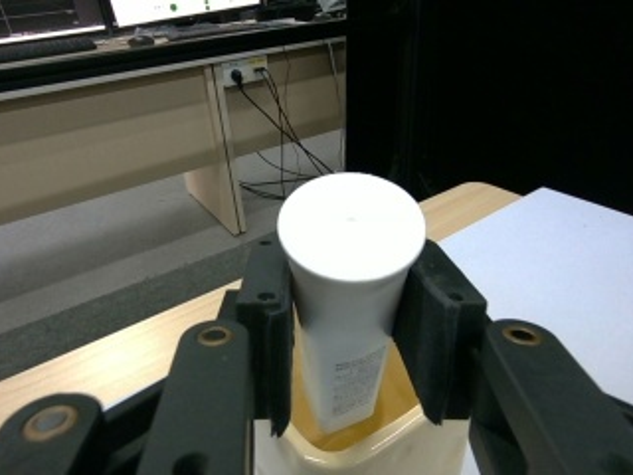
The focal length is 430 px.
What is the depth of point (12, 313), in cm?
152.3
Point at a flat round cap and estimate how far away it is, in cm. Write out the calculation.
Position in the image: (351, 226)
Opposite edges: (277, 226), (424, 226)
Apparent span = 424 − 277 = 147 px
Real span ≈ 2.9 cm
Distance = focal length × real span / apparent span = 430 × 2.9 / 147 = 8.5 cm
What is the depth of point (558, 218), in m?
0.455
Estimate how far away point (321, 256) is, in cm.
8.0
